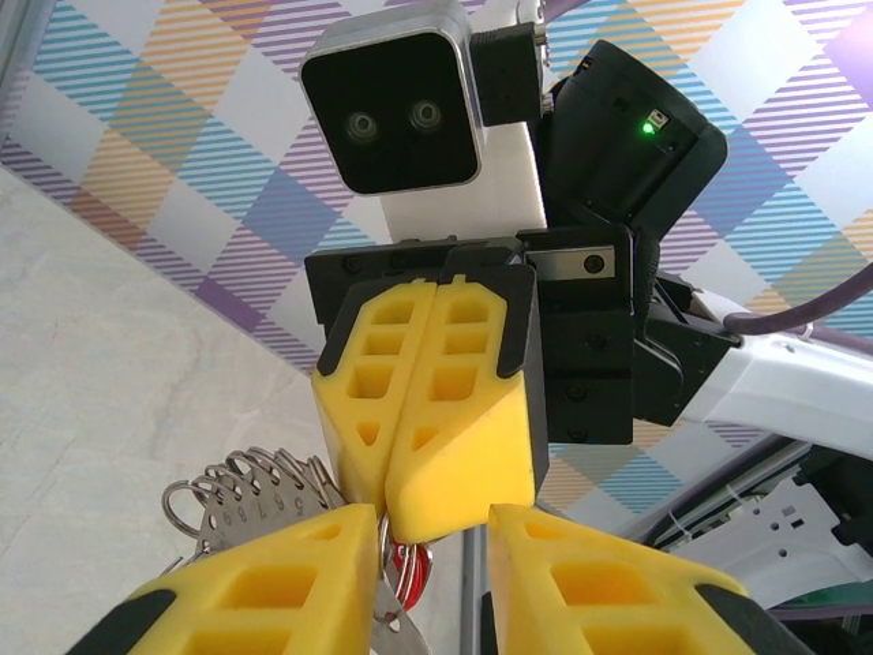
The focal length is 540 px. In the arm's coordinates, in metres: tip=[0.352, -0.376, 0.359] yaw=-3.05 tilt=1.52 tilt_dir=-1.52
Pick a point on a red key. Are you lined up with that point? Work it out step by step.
Red key: pixel (409, 568)
Spot straight below the gripper: (375, 582)
Error right in the picture: about 0.009 m
Error up in the picture: about 0.007 m
Picture right, in the arm's axes = (cos(yaw), sin(yaw)) = (cos(-3.05), sin(-3.05)) = (-0.996, -0.091)
Picture up, in the arm's axes = (-sin(yaw), cos(yaw)) = (0.091, -0.996)
Move = error right * picture right + error up * picture up = 0.009 * (-0.996, -0.091) + 0.007 * (0.091, -0.996) = (-0.008, -0.008) m
Goal = tip + move = (0.352, -0.376) + (-0.008, -0.008) = (0.344, -0.384) m
Distance to move = sqrt((-0.008)^2 + (-0.008)^2) = 0.011 m
Lined up (within 0.02 m)? 0.011 < 0.02, so yes
